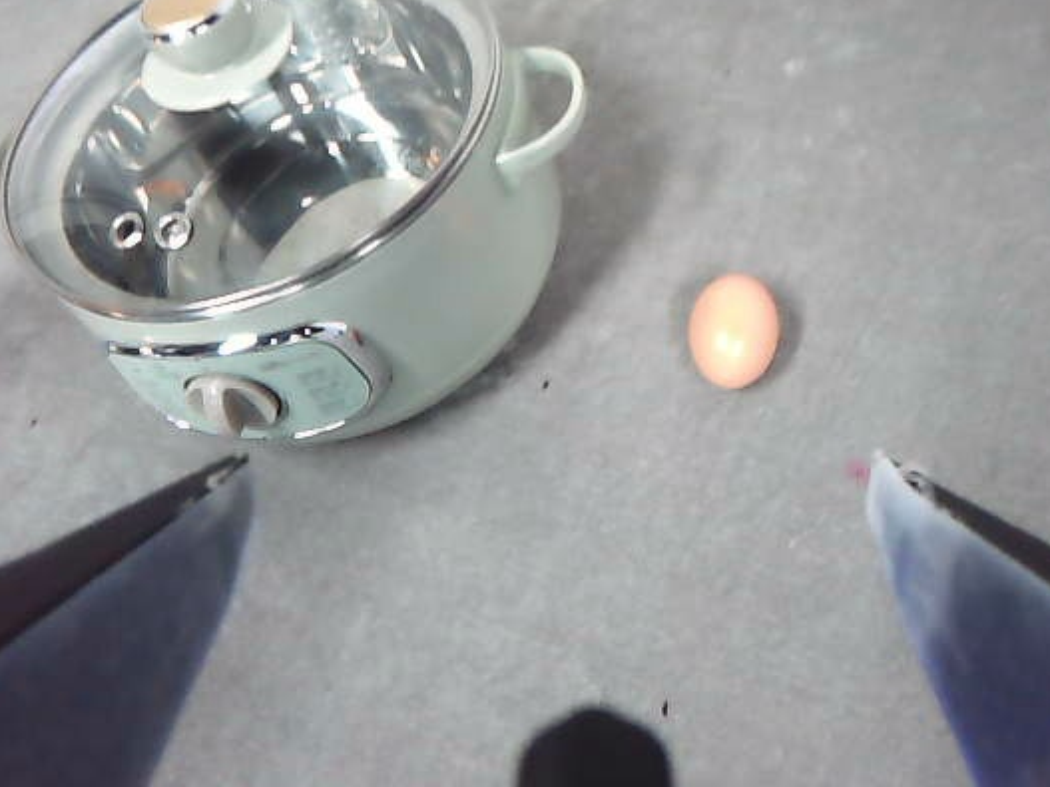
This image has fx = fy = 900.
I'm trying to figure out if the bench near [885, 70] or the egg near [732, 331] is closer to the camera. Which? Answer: egg
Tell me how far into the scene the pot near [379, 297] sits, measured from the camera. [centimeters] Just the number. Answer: 37.2
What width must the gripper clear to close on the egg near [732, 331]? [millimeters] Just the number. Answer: 45
